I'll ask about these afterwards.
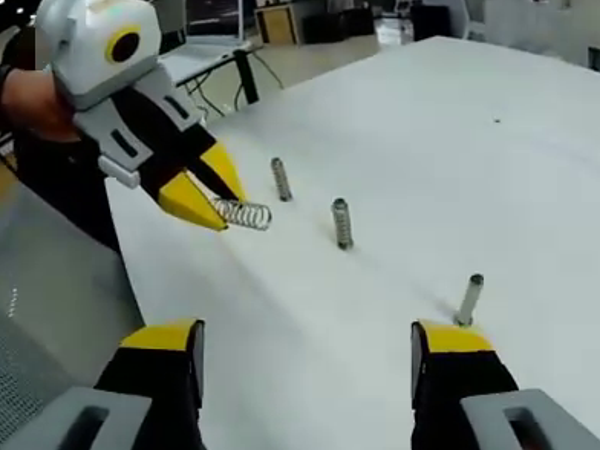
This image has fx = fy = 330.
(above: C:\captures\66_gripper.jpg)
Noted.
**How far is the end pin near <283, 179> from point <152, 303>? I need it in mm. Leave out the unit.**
211

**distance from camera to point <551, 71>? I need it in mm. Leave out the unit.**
610

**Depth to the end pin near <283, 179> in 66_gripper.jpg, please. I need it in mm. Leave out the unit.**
388

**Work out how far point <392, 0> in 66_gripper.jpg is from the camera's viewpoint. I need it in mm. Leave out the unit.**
4402

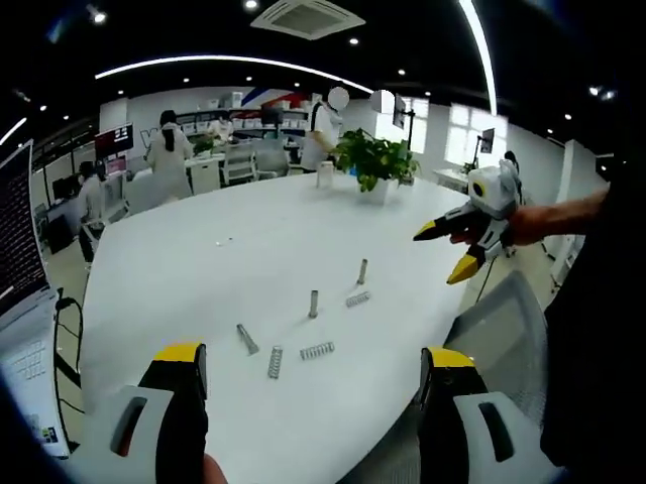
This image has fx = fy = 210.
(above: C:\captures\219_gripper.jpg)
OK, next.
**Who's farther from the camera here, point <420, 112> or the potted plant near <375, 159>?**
point <420, 112>

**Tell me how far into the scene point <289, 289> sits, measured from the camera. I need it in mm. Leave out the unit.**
429

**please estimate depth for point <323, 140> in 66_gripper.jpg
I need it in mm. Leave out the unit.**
513

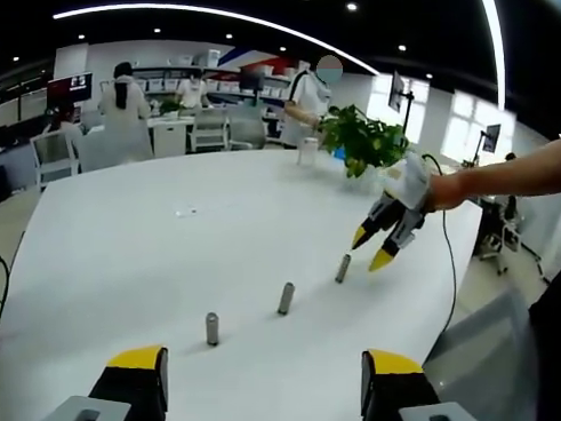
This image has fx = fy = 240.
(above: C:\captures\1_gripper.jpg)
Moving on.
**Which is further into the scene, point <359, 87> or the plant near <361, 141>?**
point <359, 87>

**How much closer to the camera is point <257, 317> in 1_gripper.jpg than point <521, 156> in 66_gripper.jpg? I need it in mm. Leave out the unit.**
51

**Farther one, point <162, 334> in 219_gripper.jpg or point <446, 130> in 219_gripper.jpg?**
point <446, 130> in 219_gripper.jpg

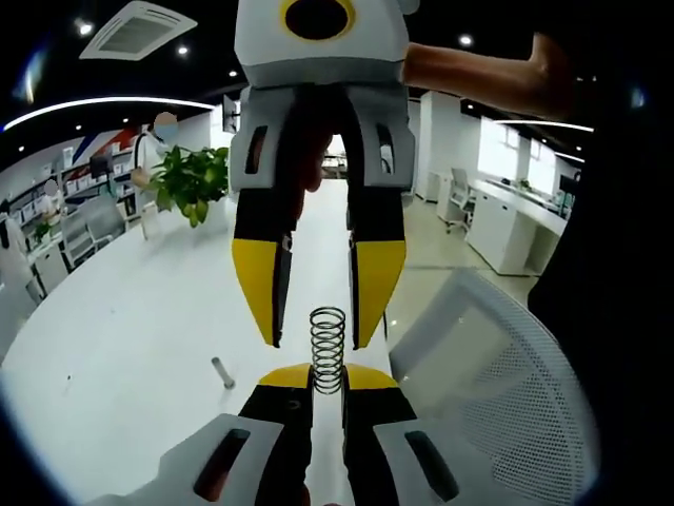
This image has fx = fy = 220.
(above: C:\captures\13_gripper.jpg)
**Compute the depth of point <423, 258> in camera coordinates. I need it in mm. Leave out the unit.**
2194

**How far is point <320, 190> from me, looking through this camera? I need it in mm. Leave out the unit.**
1318

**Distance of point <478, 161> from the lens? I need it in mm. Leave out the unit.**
4103

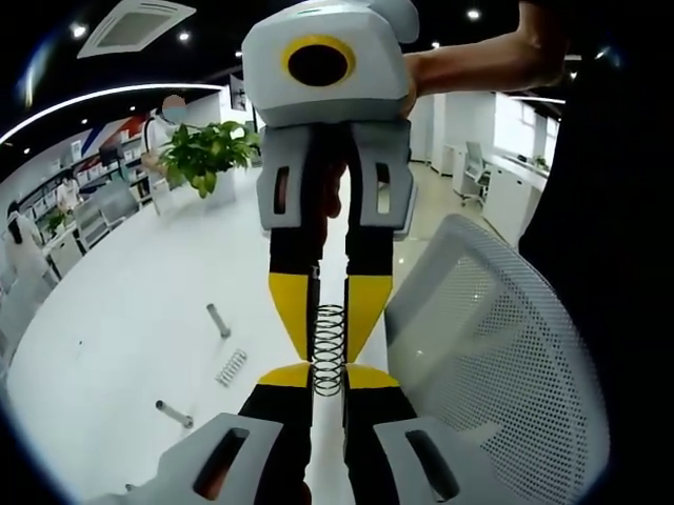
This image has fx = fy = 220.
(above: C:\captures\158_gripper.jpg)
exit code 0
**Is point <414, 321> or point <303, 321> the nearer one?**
point <303, 321>

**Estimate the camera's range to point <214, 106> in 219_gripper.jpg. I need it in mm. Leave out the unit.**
4203

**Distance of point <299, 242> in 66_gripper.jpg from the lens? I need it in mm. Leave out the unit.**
350

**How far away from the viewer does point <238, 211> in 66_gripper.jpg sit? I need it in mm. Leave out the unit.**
208

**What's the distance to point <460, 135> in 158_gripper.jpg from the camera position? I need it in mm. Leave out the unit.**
3632

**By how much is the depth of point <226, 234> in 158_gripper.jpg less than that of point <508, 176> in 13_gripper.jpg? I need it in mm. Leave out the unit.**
3557

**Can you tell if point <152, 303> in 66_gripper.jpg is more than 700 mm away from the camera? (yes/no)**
No

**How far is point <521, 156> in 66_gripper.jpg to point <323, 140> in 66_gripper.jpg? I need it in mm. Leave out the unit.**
313

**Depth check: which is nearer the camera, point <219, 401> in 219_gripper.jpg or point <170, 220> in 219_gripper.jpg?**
point <219, 401> in 219_gripper.jpg

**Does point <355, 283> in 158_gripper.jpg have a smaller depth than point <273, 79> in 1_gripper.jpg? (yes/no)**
Yes

